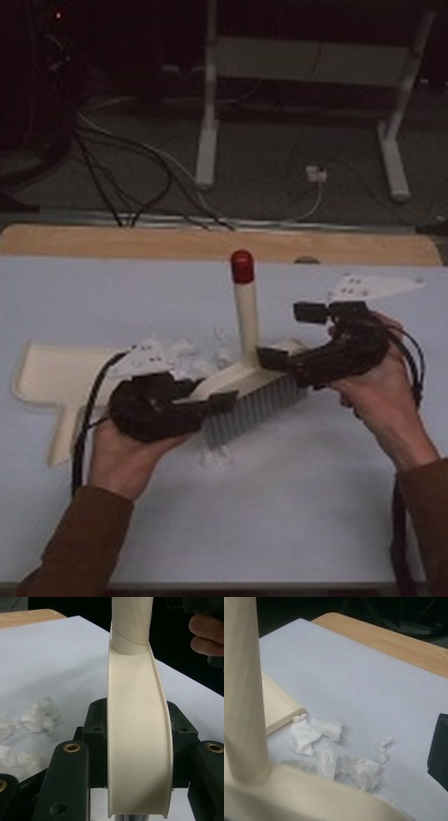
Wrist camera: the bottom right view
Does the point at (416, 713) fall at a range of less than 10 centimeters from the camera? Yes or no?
No.
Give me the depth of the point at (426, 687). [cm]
Around 36.9 centimeters.
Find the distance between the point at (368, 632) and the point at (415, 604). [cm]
Around 110.8 centimeters.
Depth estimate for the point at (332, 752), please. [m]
Around 0.279 meters.
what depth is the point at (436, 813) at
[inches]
Around 9.6 inches.
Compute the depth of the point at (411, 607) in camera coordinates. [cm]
Around 150.6 centimeters.
